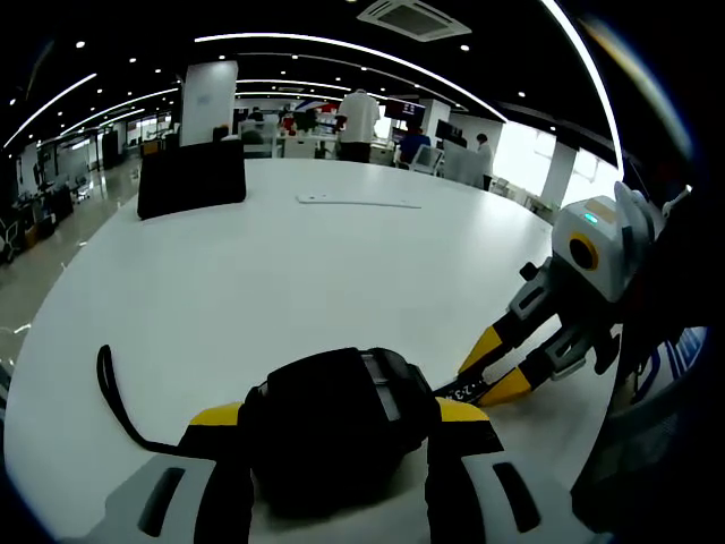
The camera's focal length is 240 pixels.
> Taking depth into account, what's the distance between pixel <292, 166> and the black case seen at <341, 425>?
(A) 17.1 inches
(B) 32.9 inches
B
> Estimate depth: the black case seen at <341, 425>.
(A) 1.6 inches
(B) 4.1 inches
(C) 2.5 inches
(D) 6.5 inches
C
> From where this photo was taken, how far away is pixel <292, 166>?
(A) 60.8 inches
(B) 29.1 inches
B
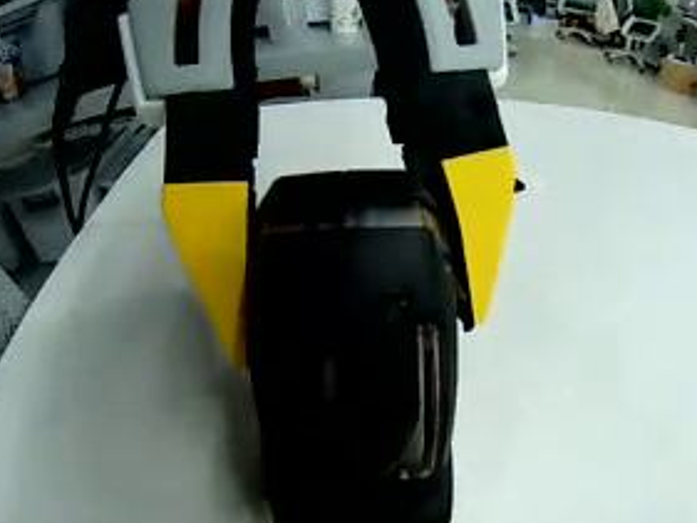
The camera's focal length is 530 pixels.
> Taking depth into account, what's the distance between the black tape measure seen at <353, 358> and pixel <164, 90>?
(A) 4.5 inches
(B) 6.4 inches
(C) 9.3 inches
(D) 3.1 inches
D
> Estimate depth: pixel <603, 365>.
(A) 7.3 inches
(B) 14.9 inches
A
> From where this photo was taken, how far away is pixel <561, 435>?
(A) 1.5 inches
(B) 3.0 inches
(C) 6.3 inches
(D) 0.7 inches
C
